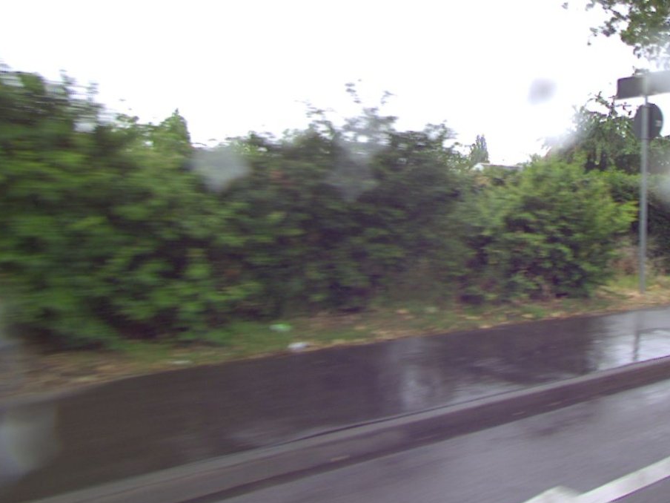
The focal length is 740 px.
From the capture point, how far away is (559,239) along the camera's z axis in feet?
33.2

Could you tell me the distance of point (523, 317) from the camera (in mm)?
9081

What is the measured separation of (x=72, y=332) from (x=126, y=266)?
79cm

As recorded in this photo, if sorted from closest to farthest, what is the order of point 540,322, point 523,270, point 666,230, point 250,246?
1. point 250,246
2. point 540,322
3. point 523,270
4. point 666,230

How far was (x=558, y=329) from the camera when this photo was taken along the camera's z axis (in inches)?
331

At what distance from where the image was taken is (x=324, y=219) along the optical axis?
25.3 feet

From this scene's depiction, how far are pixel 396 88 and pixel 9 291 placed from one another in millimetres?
4661

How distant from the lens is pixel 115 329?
7.02 meters

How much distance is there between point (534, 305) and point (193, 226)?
459 centimetres

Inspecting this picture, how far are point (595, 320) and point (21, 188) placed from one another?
283 inches

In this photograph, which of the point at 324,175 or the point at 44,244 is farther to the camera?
the point at 324,175

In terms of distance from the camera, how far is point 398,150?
8.78 m

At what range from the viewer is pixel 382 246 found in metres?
8.21

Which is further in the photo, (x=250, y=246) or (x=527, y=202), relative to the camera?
(x=527, y=202)

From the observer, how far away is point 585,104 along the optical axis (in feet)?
138

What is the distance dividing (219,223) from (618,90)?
7.65 metres

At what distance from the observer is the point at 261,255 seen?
7512 mm

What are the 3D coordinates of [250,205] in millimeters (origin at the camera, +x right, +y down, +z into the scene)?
(-839, -454, 7628)

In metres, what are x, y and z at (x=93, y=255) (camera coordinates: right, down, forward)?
(-1.96, 0.02, 6.37)

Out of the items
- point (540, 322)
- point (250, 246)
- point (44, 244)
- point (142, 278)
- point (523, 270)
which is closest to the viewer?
point (44, 244)

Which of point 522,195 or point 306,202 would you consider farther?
point 522,195

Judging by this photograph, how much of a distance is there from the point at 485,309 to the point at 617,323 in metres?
1.66

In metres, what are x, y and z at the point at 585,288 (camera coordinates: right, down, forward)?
(3.53, 0.52, 10.08)
